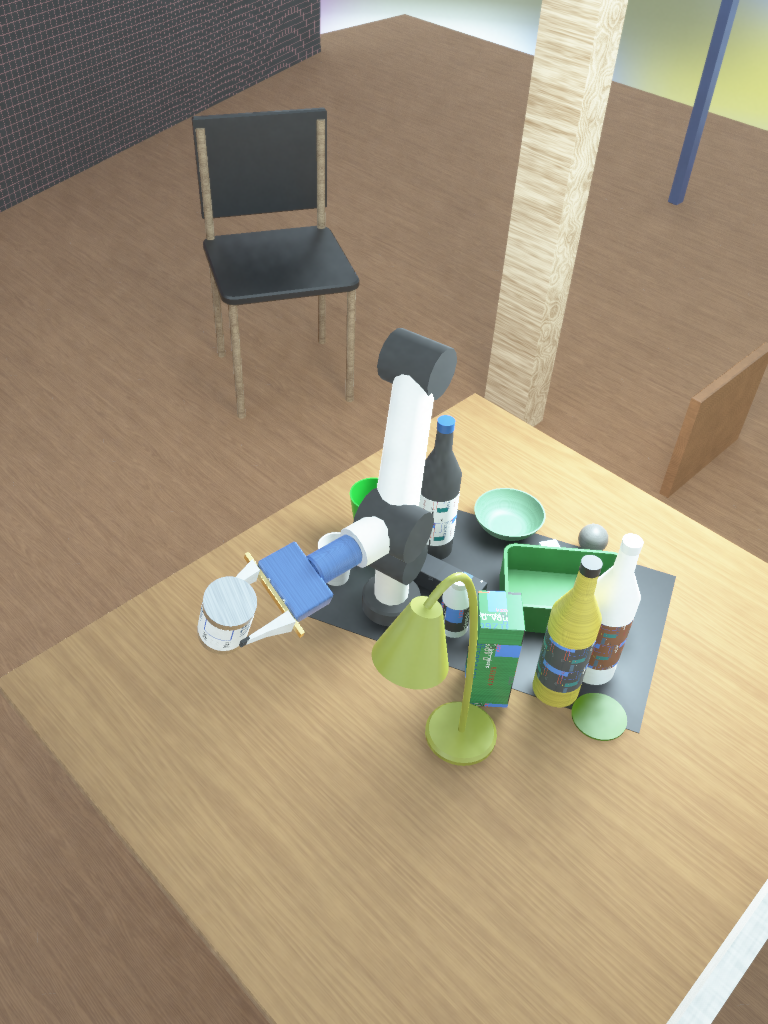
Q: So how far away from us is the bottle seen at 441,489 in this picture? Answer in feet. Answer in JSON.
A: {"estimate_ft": 5.1}
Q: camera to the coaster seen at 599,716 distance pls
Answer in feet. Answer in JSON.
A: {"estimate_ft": 4.7}
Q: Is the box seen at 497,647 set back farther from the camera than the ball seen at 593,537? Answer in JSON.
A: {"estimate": false}
